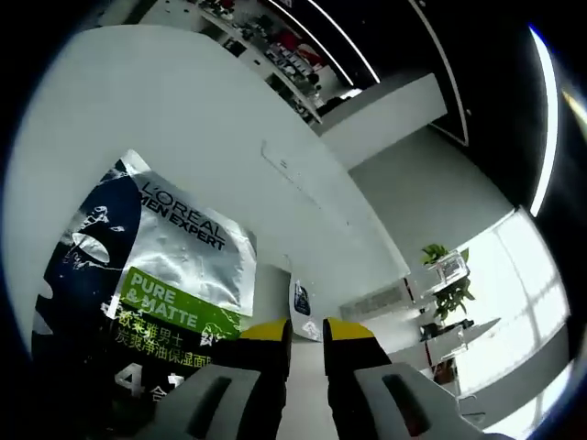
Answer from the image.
Checking: how far is the spot at pixel x=380, y=169 from my camera right now in cm? Just the number. Answer: 319.8
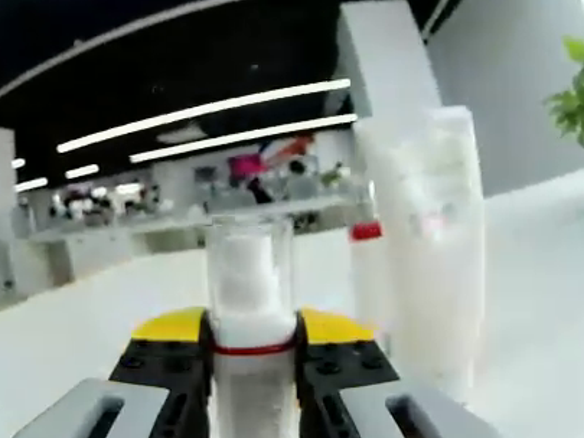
Checking: how far is the spot at pixel x=414, y=77 from my camera right now in cm? Just the number. Answer: 245.6
